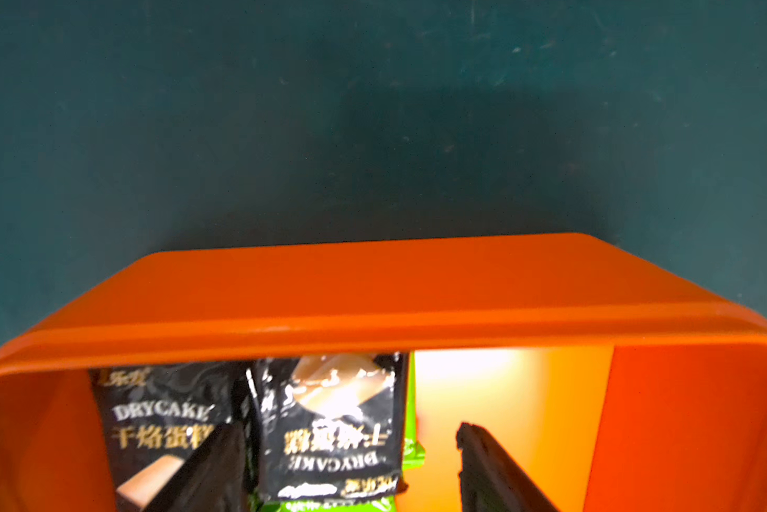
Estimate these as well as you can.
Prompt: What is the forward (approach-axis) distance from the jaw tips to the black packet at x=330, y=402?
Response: 0.8 centimetres

